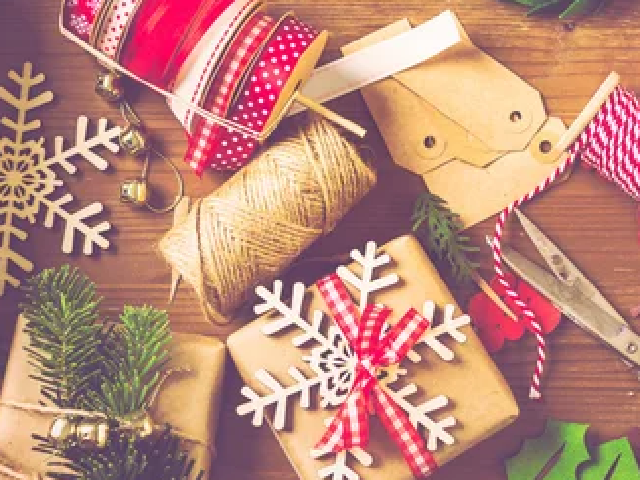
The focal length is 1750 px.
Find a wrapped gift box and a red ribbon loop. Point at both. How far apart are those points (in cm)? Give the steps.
Wrapped gift box: pixel (324, 376), depth ≈ 72.6 cm
Red ribbon loop: pixel (370, 376), depth ≈ 71.6 cm
Gap in the image plane ≈ 1.9 cm
Depth gap = 72.6 - 71.6 = 1.0 cm
Total distance = √(gap in the image plane² + depth gap²) = √(1.9² + 1.0²) = 2.1 cm
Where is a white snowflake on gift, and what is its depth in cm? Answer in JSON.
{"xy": [340, 362], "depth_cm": 72.6}
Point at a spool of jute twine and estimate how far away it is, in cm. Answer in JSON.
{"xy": [267, 216], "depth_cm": 71.4}
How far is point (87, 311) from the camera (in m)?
0.712
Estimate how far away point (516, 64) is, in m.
0.766
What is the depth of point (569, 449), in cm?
74.8
